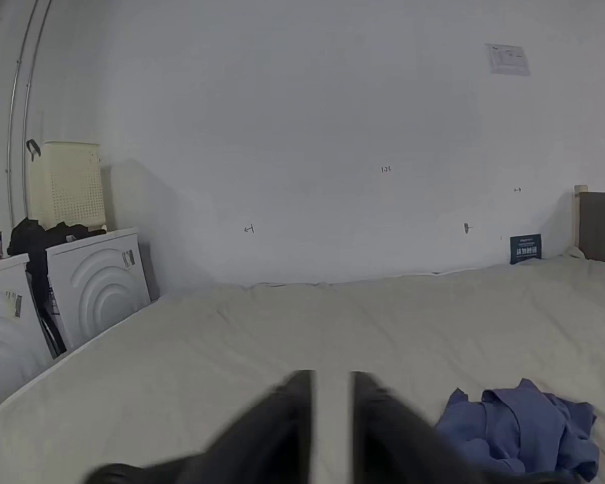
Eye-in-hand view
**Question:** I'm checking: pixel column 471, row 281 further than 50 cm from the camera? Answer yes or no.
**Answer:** yes

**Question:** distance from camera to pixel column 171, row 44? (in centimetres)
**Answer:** 127.4

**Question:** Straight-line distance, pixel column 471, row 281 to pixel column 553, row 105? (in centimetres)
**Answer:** 98.5

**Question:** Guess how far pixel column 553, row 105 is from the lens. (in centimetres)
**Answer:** 91.6

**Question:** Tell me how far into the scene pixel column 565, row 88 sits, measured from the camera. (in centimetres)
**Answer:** 87.7

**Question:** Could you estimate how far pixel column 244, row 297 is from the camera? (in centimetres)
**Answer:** 111.3

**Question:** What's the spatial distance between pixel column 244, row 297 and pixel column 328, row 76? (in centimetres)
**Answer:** 100.4

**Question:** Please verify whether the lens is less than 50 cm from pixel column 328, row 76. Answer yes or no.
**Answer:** no

